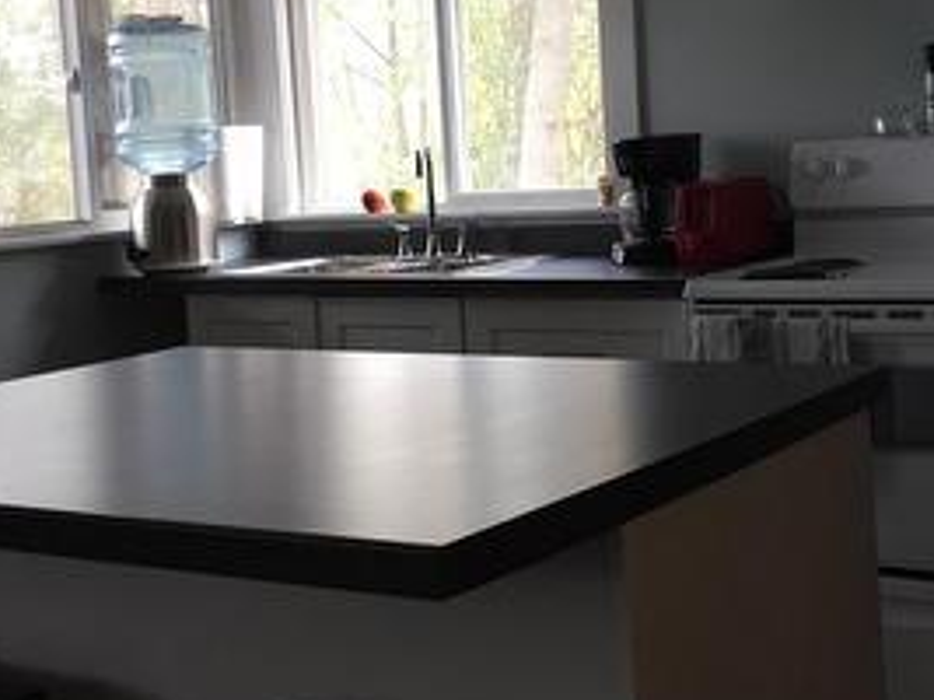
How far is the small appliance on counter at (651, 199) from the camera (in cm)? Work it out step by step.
Endpoints: (654, 134), (655, 266)
Physical span ≈ 31.7 cm
Span in the image = √((655 − 654)² + (266 − 134)²) = 132 px
Focal length ≈ 1440 px
Distance from the camera = focal length × physical span ÷ span in the image = 1440 × 31.7 ÷ 132 = 345.8 cm
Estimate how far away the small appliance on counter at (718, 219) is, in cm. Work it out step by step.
Endpoints: (674, 224), (776, 224)
Physical span ≈ 23.0 cm
Span in the image = 776 − 674 = 102 px
Distance from the camera = focal length × physical span ÷ span in the image = 1440 × 23.0 ÷ 102 = 324.7 cm
